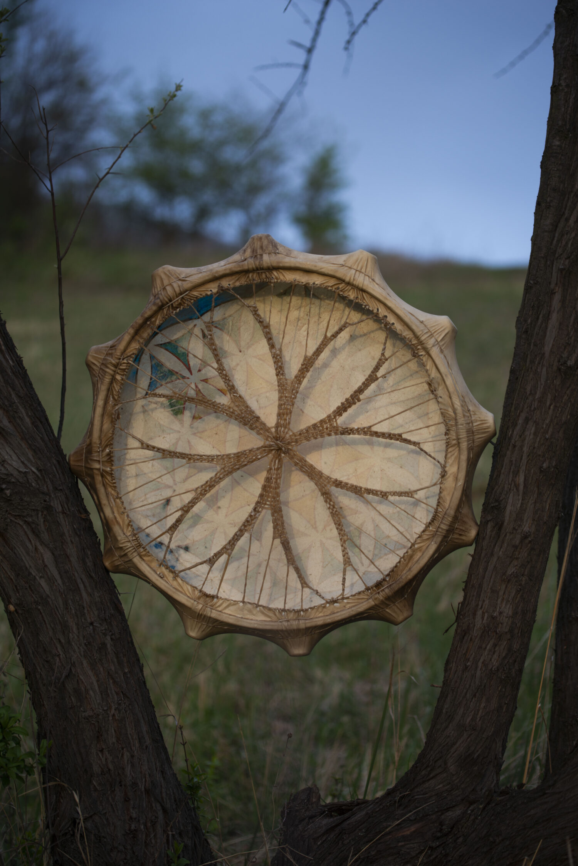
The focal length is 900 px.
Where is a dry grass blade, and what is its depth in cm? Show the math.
Pixel: (380, 725)
Opposite edges: (365, 798), (394, 650)
Size in the image = √((394 - 365)² + (798 - 650)²) = 151 px
Physical size ≈ 17.6 cm
Depth = focal length · physical size / size in the image = 900 · 17.6 / 151 = 104.9 cm
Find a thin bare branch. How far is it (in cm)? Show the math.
Pixel: (120, 156)
Opposite edges: (63, 256), (177, 83)
Size in the image = √((177 - 63)² + (256 - 83)²) = 207 px
Physical size ≈ 24.2 cm
Depth = focal length · physical size / size in the image = 900 · 24.2 / 207 = 105.2 cm
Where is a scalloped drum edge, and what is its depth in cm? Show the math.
Pixel: (367, 287)
Opposite edges: (276, 643), (297, 252)
Size in the image = √((297 - 276)² + (643 - 252)²) = 392 px
Physical size ≈ 44.3 cm
Depth = focal length · physical size / size in the image = 900 · 44.3 / 392 = 101.7 cm
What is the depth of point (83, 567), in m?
0.954
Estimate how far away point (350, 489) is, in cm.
109.8
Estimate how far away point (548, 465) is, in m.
0.909
